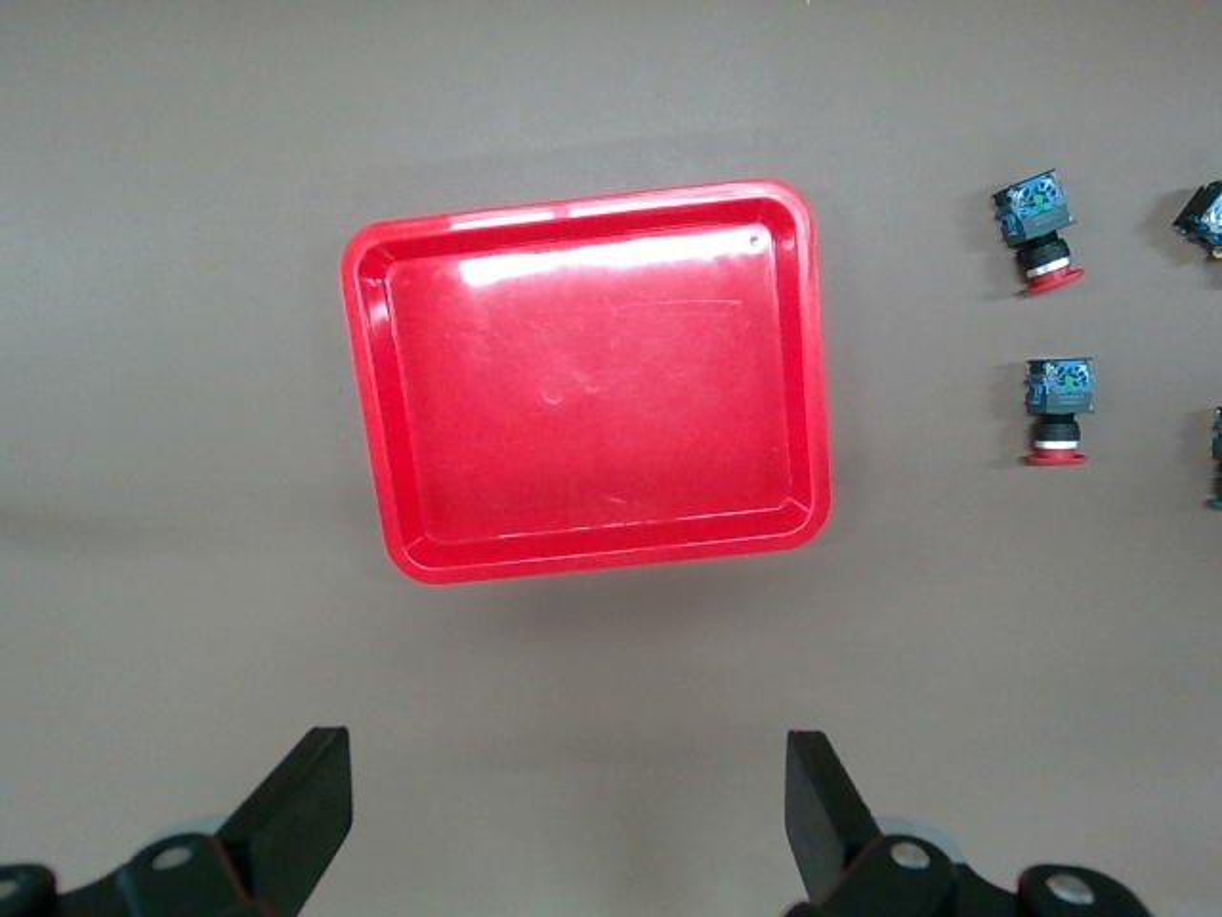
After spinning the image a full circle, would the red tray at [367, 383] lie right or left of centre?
left
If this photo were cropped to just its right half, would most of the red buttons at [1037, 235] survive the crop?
yes
